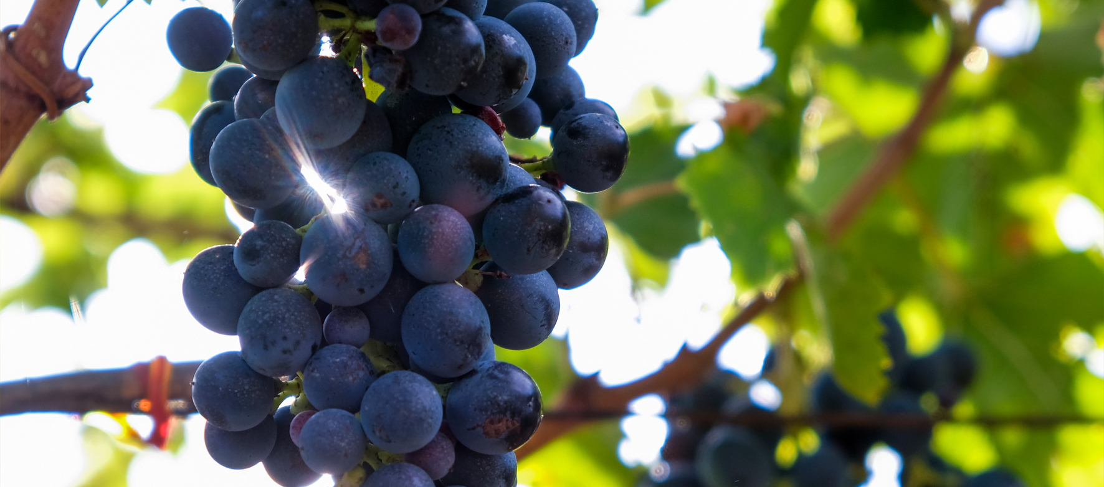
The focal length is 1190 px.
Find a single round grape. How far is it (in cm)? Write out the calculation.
Location: (458, 162)
Endpoints: (425, 124), (490, 202)
Size in the image = √((490 - 425)² + (202 - 124)²) = 102 px
Actual size ≈ 1.5 cm
Distance from the camera = focal length · actual size / size in the image = 1190 · 1.5 / 102 = 17.5 cm
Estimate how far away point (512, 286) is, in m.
0.177
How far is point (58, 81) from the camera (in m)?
0.178
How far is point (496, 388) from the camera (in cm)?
17.0
